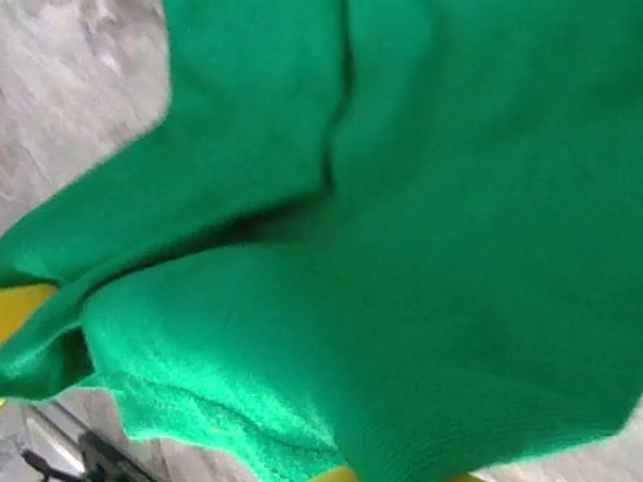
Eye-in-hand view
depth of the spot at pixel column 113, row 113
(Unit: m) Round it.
Somewhere near 0.36 metres.
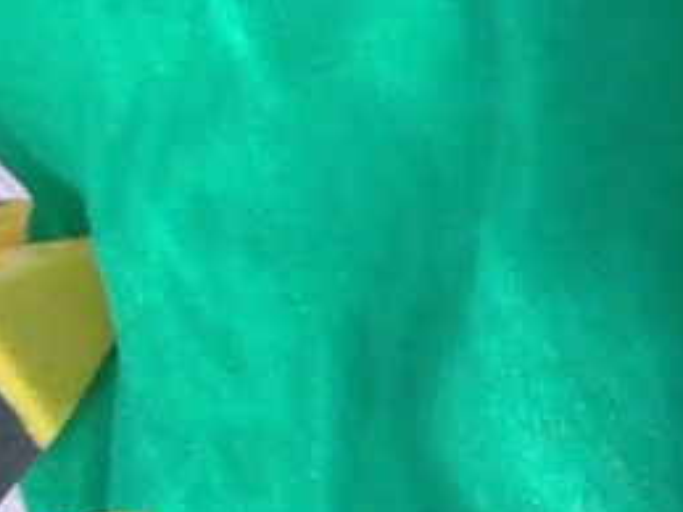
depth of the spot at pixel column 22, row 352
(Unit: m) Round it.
Somewhere near 0.20 metres.
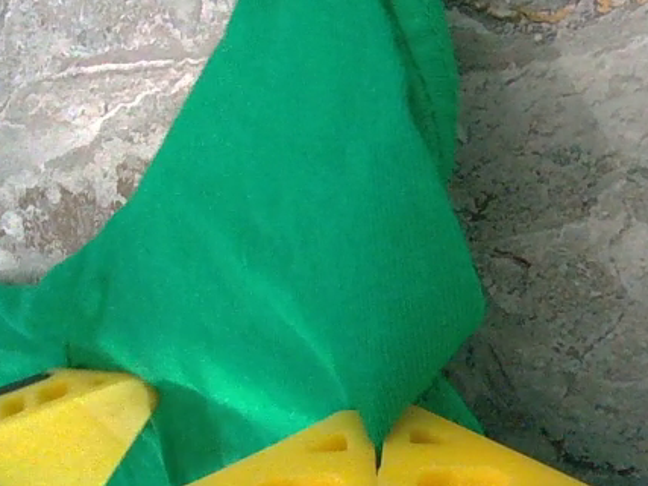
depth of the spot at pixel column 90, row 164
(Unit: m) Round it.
Somewhere near 0.21 metres.
